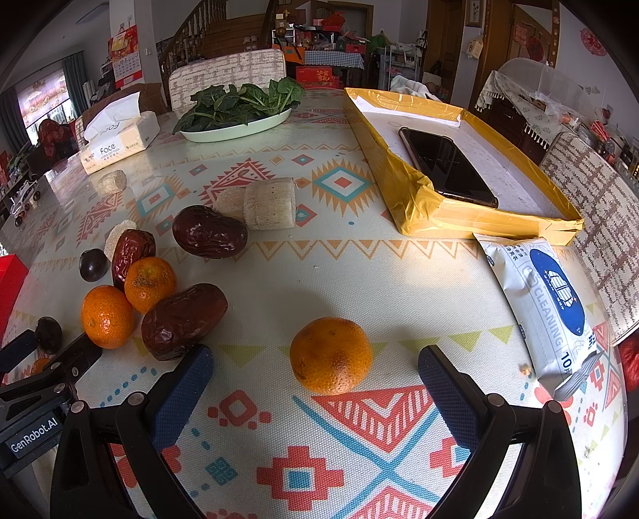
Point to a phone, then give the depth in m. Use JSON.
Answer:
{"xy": [447, 166], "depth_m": 0.209}

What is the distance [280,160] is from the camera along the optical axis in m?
0.230

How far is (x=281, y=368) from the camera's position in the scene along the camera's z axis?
0.368 feet

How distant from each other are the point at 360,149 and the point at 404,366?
0.763 ft

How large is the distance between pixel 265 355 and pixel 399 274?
0.301 ft

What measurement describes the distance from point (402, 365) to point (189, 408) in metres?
0.101

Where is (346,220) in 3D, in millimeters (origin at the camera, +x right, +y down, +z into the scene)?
(22, -40, 174)

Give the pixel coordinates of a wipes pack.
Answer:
(547,304)

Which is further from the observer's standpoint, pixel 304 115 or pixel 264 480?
pixel 304 115

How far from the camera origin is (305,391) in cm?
10.6

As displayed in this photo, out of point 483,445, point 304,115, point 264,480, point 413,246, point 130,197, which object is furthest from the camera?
point 304,115

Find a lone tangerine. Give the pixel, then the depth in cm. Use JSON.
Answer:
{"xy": [330, 354], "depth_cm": 8.6}

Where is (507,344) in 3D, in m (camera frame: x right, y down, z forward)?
(0.119, 0.043, 0.114)

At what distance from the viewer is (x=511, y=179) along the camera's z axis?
0.234 meters

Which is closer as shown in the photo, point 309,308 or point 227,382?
point 227,382

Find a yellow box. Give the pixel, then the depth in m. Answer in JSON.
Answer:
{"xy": [415, 192], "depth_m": 0.133}

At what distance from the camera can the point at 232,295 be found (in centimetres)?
13.6

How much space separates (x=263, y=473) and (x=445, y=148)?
1.113 ft

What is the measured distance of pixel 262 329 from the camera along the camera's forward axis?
12.4 centimetres

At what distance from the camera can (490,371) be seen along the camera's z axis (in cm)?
10.6

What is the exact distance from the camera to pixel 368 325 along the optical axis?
12.6 cm
